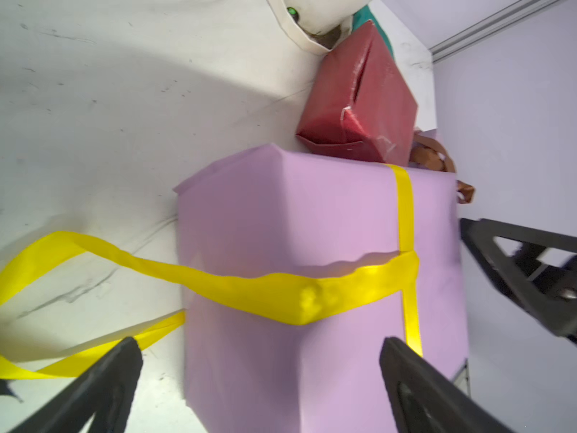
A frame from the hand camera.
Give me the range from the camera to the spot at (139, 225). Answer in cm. Approx. 17.8 cm
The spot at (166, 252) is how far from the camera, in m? Approx. 0.190 m
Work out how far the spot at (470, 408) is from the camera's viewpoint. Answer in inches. Approx. 2.7 in
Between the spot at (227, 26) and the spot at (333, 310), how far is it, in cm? Approx. 27.1 cm
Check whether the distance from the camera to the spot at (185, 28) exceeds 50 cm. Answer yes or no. No
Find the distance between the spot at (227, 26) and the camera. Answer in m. Approx. 0.243 m
